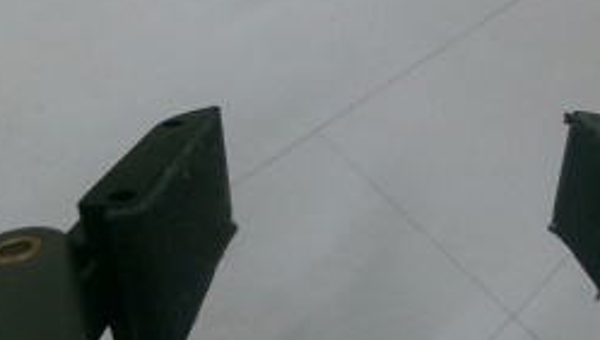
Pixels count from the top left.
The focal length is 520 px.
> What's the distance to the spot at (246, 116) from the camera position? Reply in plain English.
About 0.195 m from the camera.
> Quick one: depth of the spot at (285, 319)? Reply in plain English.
It's about 0.152 m away.
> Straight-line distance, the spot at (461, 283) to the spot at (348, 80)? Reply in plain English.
Best guess: 0.090 m.
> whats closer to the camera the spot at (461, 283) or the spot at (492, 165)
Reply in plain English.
The closer one is the spot at (461, 283).
